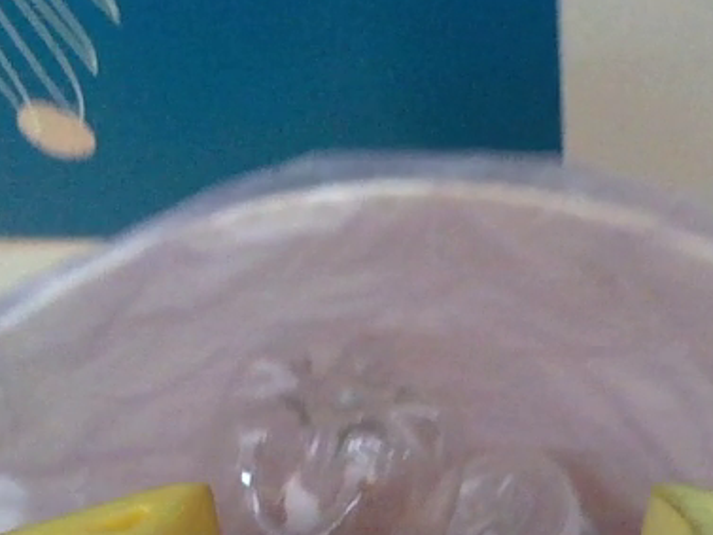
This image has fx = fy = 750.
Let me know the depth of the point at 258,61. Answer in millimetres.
283
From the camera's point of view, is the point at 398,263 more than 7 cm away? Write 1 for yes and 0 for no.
1
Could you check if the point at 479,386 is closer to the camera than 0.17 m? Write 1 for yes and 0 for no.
0
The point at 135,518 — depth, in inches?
3.3
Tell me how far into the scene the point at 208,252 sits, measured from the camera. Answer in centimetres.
18.2
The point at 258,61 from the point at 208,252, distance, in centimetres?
12.5
